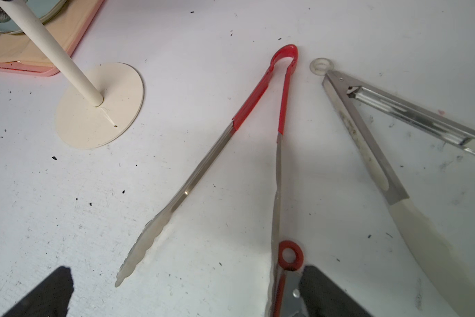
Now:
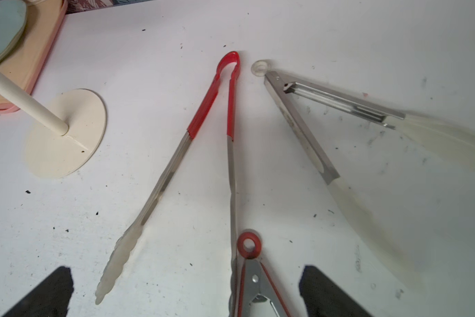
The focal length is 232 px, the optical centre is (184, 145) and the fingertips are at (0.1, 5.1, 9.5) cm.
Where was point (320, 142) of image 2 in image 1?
[387, 157]
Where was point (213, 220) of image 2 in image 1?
[250, 220]
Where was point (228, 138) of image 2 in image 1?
[279, 136]
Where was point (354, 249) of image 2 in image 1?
[414, 282]
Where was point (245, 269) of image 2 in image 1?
[285, 281]
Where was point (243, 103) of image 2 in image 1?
[296, 102]
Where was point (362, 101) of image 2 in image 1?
[440, 117]
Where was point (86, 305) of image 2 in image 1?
[101, 285]
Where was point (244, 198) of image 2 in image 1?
[288, 203]
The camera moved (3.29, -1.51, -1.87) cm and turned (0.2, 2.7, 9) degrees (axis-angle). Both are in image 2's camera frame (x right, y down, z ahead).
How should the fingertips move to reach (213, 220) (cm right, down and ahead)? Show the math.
Match in image 1: (250, 220)
Lens distortion: small
Corrected for the turn = (250, 220) rotated by (-0.2, -2.7, -9) degrees = (249, 210)
Parallax in x = 249 − 213 = 36 px
Pixels from centre = 249 − 184 = 65 px
Depth = (focal length × move right − pixels from centre × move ahead) / parallax = (232 × 3.29 − 65 × (-1.87)) / 36 = (763.28 − (-121.55)) / 36 = 884.83 / 36 = 24.6 cm
Right of the camera ≈ 3.1 cm
Down from the camera ≈ 7.4 cm
From the fingertips = (right, down, depth) − fingertips = (3.1, 7.4, 24.6) − (0.1, 5.1, 9.5) = (3.0, 2.3, 15.1) cm
Between the fingers? no
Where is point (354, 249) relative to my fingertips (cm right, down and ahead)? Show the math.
Match in image 1: (414, 282)
Lens distortion: small
Corrected for the turn = (414, 282) rotated by (-0.2, -2.7, -9) degrees = (411, 242)
Parallax in x = 411 − 354 = 57 px
Pixels from centre = 411 − 184 = 227 px
Depth = (focal length × move right − pixels from centre × move ahead) / parallax = (232 × 3.29 − 227 × (-1.87)) / 57 = (763.28 − (-424.49)) / 57 = 1187.77 / 57 = 20.8 cm
Right of the camera ≈ 15.2 cm
Down from the camera ≈ 8.7 cm
From the fingertips = (right, down, depth) − fingertips = (15.2, 8.7, 20.8) − (0.1, 5.1, 9.5) = (15.1, 3.6, 11.3) cm
Between the fingers? no
